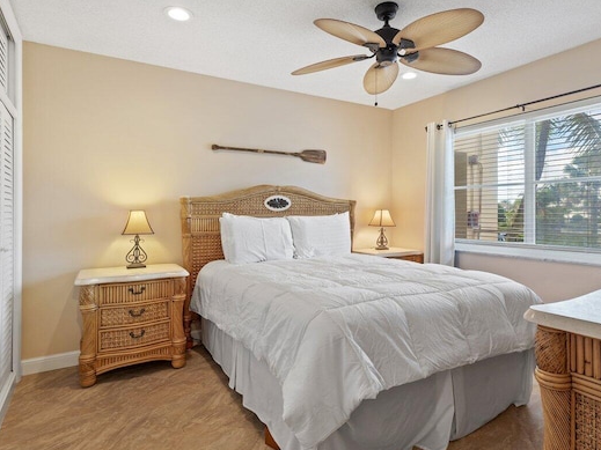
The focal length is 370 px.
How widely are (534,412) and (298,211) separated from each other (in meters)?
2.65

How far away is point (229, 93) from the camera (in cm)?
368

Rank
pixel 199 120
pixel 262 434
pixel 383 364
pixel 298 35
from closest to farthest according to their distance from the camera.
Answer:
pixel 383 364
pixel 262 434
pixel 298 35
pixel 199 120

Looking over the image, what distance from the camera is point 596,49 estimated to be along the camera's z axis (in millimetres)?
2760

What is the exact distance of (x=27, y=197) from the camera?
2901 millimetres

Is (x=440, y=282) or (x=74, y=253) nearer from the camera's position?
(x=440, y=282)

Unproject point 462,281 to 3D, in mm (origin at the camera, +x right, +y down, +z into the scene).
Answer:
(977, 341, 2169)

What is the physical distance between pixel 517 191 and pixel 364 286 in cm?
226

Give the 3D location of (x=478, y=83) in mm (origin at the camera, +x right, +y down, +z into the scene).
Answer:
(1813, -1433, 3652)

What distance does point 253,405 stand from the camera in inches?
85.4

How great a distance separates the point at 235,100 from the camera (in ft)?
12.2

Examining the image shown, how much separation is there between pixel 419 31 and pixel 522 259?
7.75 ft

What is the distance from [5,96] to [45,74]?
724 millimetres

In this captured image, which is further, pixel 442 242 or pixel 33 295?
pixel 442 242

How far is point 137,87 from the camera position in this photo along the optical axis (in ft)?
10.8

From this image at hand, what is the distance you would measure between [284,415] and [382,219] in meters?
3.14

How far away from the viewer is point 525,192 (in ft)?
11.0

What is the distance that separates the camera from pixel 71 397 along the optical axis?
2.49 meters

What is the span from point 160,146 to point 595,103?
3.65 m

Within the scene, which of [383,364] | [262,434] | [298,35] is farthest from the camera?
[298,35]

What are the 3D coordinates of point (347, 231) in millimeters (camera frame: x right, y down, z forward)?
(515, 75, 3916)

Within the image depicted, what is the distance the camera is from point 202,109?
356 cm
